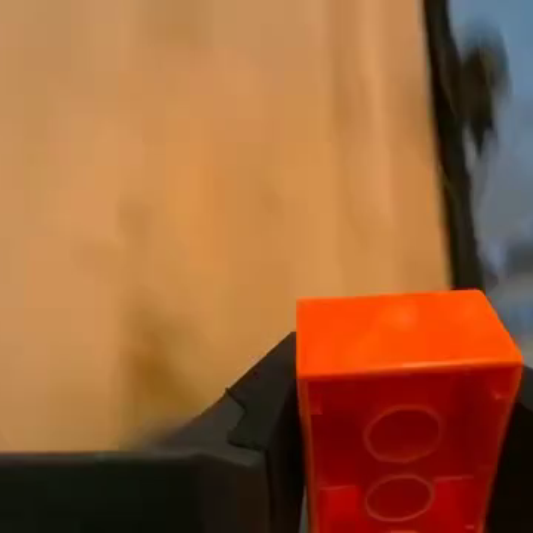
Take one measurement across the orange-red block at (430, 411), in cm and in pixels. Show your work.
Actual size ≈ 3.1 cm
Edges: (301, 411), (510, 411)
Apparent size = 510 − 301 = 209 px
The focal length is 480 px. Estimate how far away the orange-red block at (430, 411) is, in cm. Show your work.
Depth = focal length × actual size / apparent size = 480 × 3.1 / 209 = 7.1 cm
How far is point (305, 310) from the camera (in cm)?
8.3
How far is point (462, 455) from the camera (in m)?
0.08
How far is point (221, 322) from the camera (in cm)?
31.1
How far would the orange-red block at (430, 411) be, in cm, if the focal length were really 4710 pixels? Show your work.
Depth = focal length × actual size / apparent size = 4710 × 3.1 / 209 = 69.9 cm
